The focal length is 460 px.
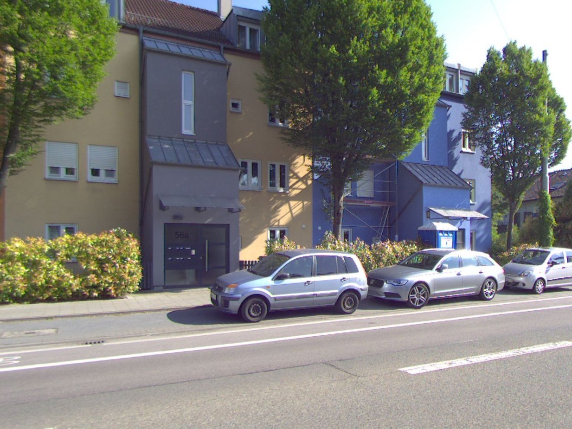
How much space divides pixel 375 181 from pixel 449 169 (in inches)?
145

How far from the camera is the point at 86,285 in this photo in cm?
1370

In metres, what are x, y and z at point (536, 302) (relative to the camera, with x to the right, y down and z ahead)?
(6.33, 2.12, 10.94)

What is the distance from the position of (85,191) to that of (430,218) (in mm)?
12958

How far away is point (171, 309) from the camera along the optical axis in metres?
11.3

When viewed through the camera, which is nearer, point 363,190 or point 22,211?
point 22,211

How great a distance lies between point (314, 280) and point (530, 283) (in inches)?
336

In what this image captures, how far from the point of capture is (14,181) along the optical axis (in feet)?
52.2

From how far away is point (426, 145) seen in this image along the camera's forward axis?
2185 centimetres

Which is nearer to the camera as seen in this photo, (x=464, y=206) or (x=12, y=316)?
(x=12, y=316)

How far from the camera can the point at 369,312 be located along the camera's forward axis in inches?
425

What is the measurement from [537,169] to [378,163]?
811 cm

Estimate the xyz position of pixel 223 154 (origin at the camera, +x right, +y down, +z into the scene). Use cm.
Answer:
(-219, -204, 1671)

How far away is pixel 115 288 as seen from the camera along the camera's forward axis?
1304 cm

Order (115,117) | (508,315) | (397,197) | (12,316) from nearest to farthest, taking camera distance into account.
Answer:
(508,315), (12,316), (115,117), (397,197)

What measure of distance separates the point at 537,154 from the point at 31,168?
22139 mm

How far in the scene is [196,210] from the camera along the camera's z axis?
15719 millimetres

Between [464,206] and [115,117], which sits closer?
[115,117]

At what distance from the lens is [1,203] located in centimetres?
1572

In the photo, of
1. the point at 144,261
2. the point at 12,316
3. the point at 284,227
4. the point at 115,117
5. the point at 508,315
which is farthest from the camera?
the point at 284,227

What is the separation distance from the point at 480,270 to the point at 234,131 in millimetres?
10968

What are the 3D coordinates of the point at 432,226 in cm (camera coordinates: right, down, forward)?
(583, 43, 1773)

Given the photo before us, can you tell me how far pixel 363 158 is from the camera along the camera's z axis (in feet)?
57.4
